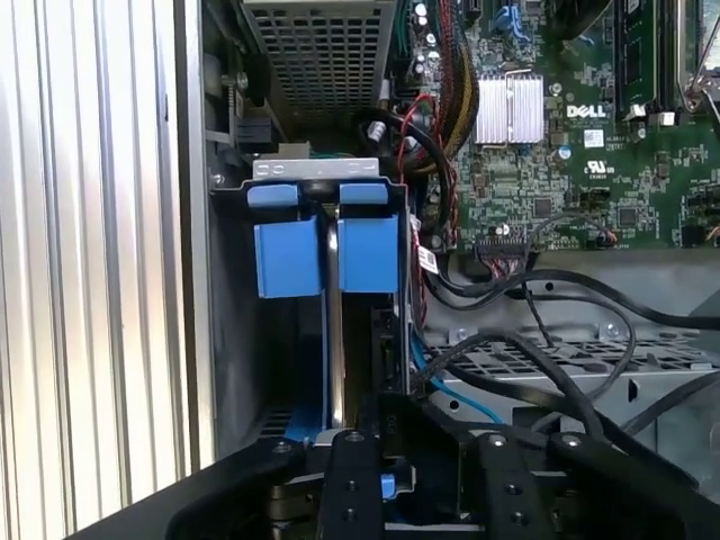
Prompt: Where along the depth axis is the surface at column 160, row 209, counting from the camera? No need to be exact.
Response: Depth: 30 centimeters.

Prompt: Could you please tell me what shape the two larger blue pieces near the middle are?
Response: They are roughly rectangular.

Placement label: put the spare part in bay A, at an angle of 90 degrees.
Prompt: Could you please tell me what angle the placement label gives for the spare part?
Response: 90 degrees

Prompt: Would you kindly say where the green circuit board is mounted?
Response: Inside an open computer case

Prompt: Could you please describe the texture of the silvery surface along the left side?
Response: Long parallel ridges

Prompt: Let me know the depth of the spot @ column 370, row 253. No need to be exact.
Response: About 16 centimeters.

